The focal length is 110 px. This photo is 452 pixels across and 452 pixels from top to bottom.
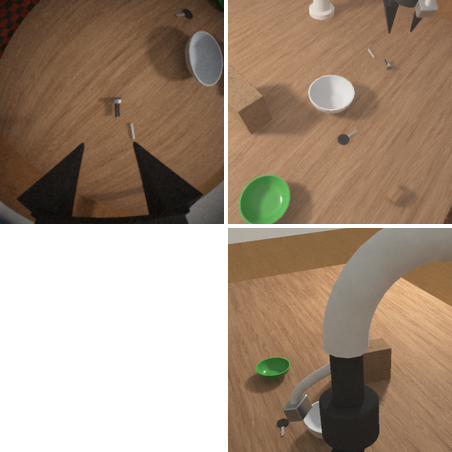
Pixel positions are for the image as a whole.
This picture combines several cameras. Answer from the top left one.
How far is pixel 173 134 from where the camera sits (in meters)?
0.248

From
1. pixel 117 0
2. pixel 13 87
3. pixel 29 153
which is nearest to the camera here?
pixel 117 0

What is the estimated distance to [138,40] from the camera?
0.174 metres

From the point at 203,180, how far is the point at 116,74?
0.665 m

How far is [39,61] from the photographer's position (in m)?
0.179

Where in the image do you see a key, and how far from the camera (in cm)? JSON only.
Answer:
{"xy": [185, 14], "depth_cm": 14.2}

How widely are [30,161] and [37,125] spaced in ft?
0.548

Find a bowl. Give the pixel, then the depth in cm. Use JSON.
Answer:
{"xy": [203, 58], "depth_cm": 17.7}

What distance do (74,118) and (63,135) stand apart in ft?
0.181

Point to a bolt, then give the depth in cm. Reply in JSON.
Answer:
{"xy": [116, 102], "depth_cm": 19.6}

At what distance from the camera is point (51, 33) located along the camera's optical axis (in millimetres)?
160

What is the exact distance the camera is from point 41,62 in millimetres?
179

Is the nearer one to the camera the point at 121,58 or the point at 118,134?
the point at 121,58

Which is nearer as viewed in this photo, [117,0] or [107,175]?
[117,0]

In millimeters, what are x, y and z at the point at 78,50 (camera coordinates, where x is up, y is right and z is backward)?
(113, -61, -178)

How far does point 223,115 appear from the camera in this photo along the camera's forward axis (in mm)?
237

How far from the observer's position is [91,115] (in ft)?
0.734

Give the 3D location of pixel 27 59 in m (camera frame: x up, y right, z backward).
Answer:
(0.114, -0.180, -0.174)

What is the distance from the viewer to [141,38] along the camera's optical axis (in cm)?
17.2

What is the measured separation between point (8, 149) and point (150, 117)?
42.9cm
